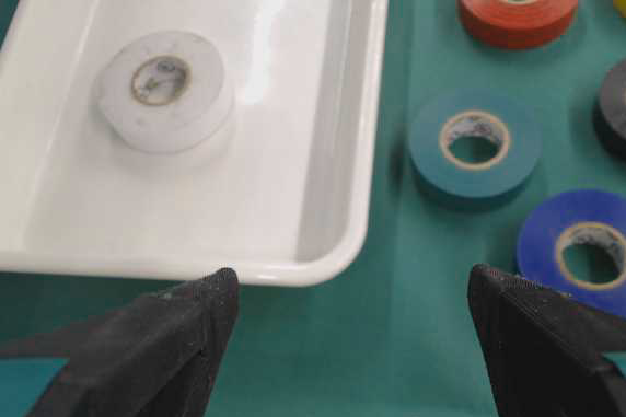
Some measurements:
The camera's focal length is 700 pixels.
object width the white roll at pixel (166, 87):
2.9 inches
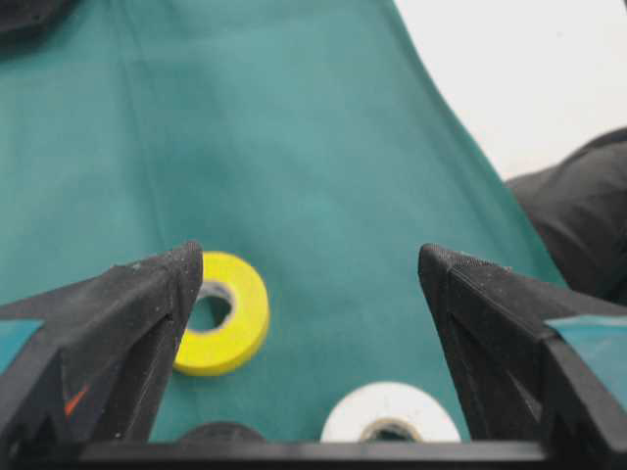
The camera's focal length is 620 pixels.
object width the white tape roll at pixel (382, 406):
1.1 inches
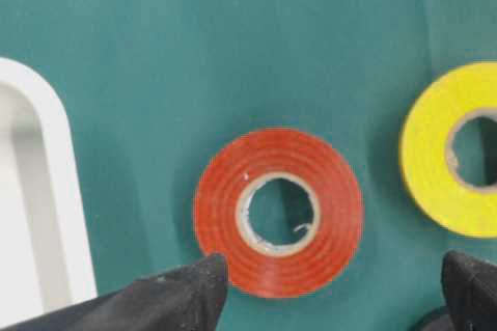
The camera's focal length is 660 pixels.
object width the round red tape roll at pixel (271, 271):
2.9 inches
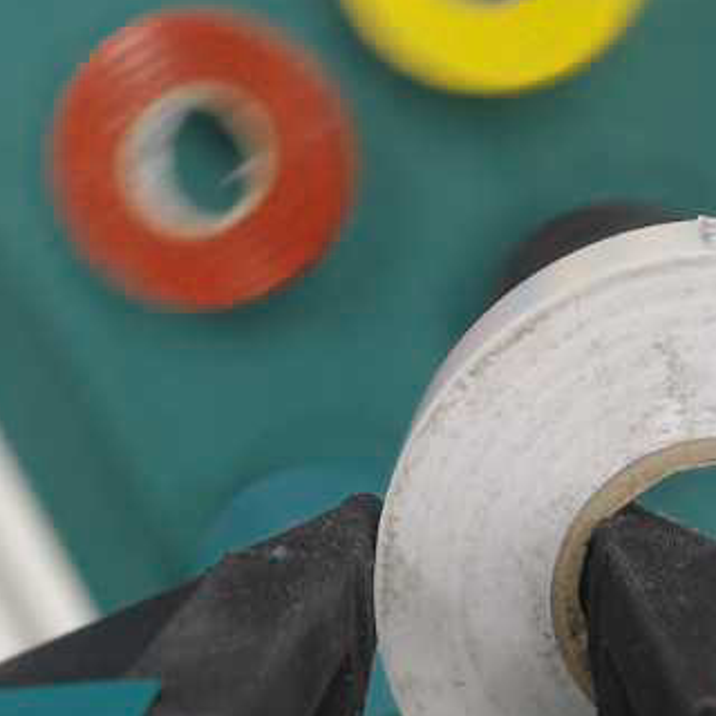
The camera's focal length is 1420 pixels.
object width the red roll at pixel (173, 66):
3.0 inches
